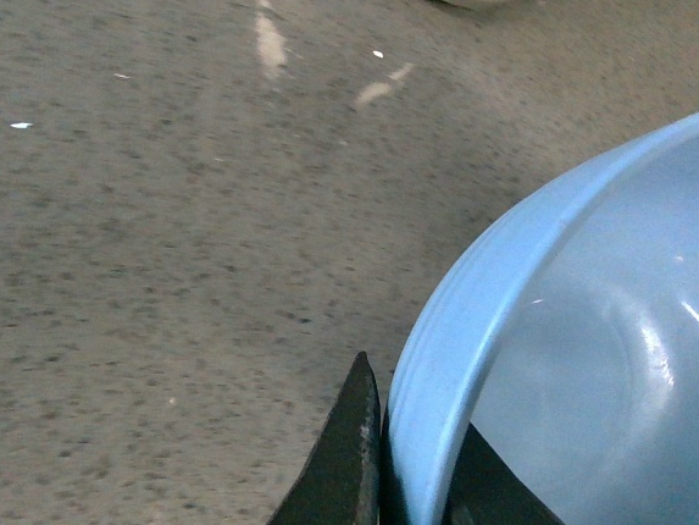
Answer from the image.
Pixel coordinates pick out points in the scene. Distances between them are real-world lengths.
What's the length of the vector from pixel (349, 442) to pixel (50, 353)? No need to be exact.
Answer: 0.12 m
I'm wondering how far pixel (238, 481) is from pixel (157, 177). No need to be exact.
Answer: 0.11 m
Estimate the true distance between pixel (360, 270) and pixel (122, 208). No need to be exact.
Answer: 0.09 m
Identify the one closer to the camera: pixel (486, 235) or pixel (360, 270).
Answer: pixel (486, 235)
Give me the depth of pixel (50, 353). No need to be exact.
Answer: 0.15 m
Estimate depth: pixel (157, 177). No need to be exact.
Answer: 0.17 m
Estimate how far from the lens pixel (349, 442) is. No need to be exact.
Answer: 0.07 m
What depth does the camera see pixel (122, 208) at? No need to be exact.
Answer: 0.16 m
